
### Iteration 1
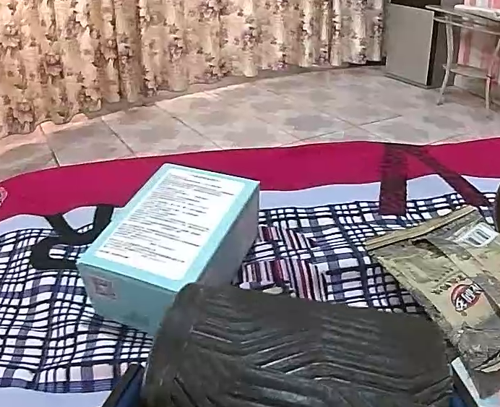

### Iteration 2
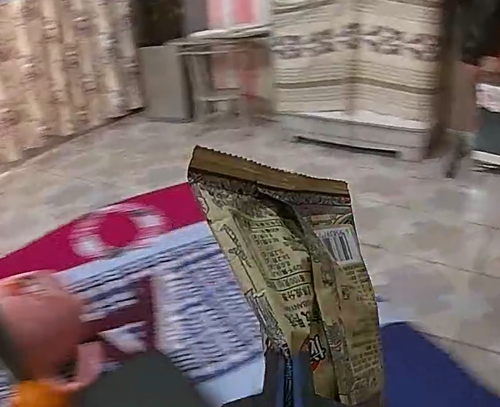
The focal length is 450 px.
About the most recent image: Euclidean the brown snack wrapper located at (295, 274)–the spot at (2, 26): 2.6 m
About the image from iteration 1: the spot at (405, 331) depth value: 0.1 m
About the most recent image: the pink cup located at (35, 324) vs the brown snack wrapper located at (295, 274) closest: The brown snack wrapper
